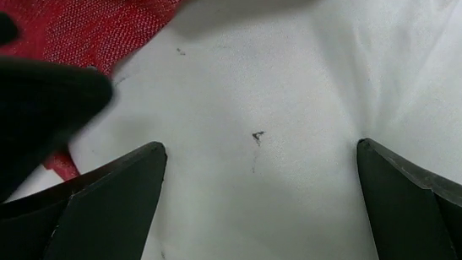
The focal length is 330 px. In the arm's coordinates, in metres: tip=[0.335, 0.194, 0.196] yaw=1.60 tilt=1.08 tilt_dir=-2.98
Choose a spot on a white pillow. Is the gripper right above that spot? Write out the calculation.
White pillow: pixel (282, 64)
Spot straight below the gripper: (257, 146)
Error right in the picture ≈ 0.011 m
Error up in the picture ≈ 0.038 m
Picture right, in the arm's axes = (cos(yaw), sin(yaw)) = (cos(1.60), sin(1.60)) = (-0.029, 1.000)
Picture up, in the arm's axes = (-sin(yaw), cos(yaw)) = (-1.000, -0.029)
Move = error right × picture right + error up × picture up = 0.011 × (-0.029, 1.000) + 0.038 × (-1.000, -0.029) = (-0.038, 0.010) m
Target = tip + move = (0.335, 0.194) + (-0.038, 0.010) = (0.297, 0.204) m
Distance to move = √((-0.038)² + 0.010²) = 0.039 m
Lined up (within 0.02 m)? 0.039 ≥ 0.02, so no
